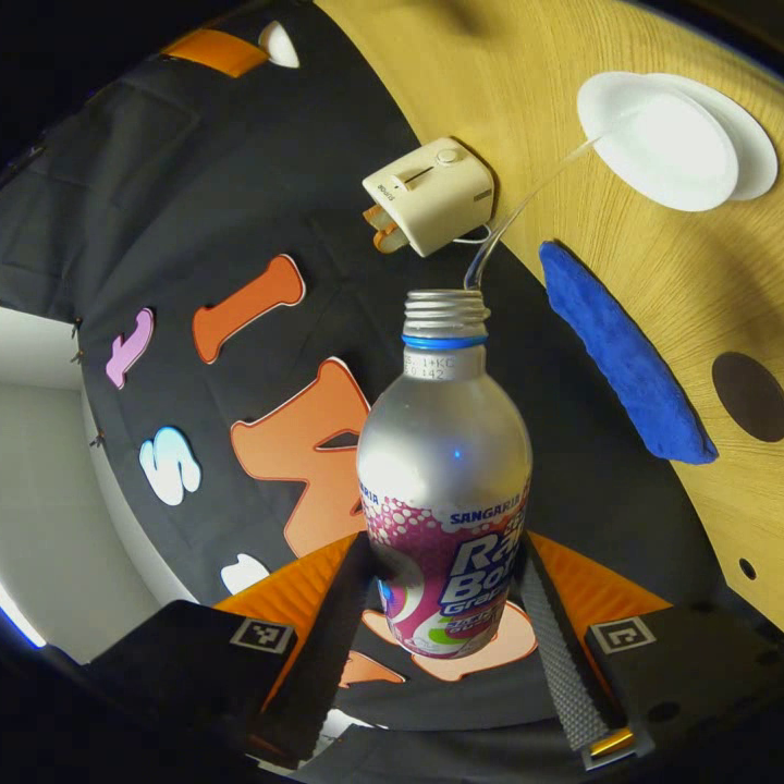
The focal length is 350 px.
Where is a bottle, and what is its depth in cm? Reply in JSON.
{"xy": [444, 458], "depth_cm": 9.4}
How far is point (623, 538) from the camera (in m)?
0.50
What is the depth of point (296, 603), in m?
0.08
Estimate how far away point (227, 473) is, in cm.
68.3
